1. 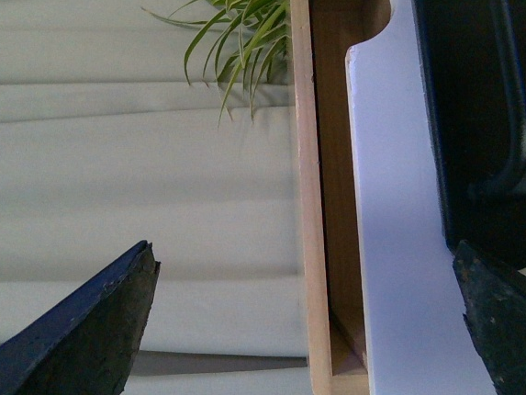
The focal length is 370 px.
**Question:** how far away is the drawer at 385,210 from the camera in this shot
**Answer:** 120 millimeters

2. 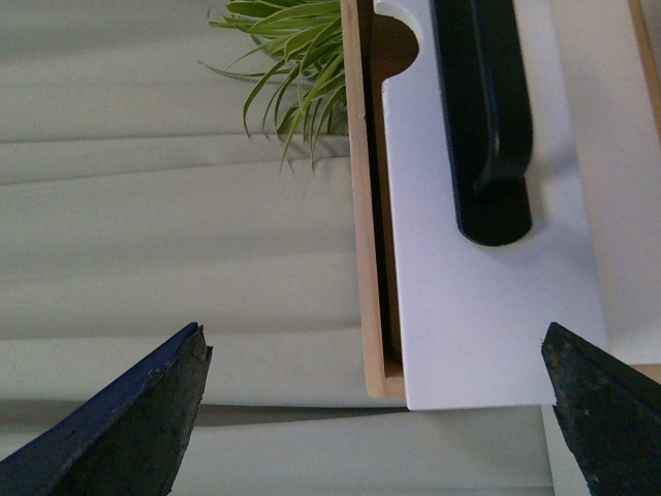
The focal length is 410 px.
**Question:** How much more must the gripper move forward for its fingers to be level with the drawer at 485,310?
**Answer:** 48 millimeters

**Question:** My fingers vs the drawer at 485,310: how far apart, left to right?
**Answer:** right by 50 millimeters

